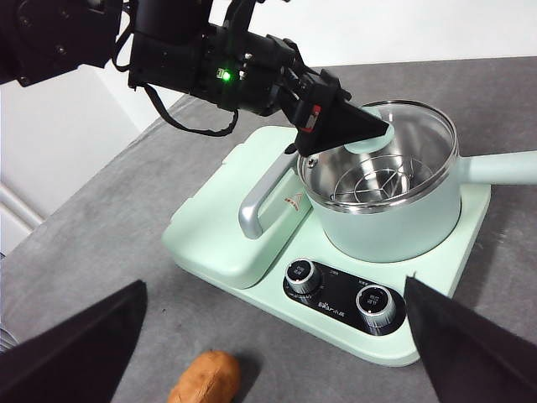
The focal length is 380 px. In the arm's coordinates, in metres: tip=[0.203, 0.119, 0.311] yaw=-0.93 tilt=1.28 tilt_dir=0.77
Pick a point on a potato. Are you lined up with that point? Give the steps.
Potato: pixel (205, 379)
Spot straight below the gripper: below the image
Gap right in the image ≈ -0.174 m
Gap up in the image ≈ 0.106 m
Image right, in the arm's axes = (cos(yaw), sin(yaw)) = (cos(-0.93), sin(-0.93)) = (0.598, -0.802)
Image up, in the arm's axes = (-sin(yaw), cos(yaw)) = (0.802, 0.598)
Move = gap right × image right + gap up × image up = -0.174 × (0.598, -0.802) + 0.106 × (0.802, 0.598) = (-0.019, 0.203) m
Target = tip + move = (0.203, 0.119) + (-0.019, 0.203) = (0.184, 0.322) m
Length of the move = √((-0.019)² + 0.203²) = 0.204 m
Lined up (within 0.02 m)? 0.204 ≥ 0.02, so no
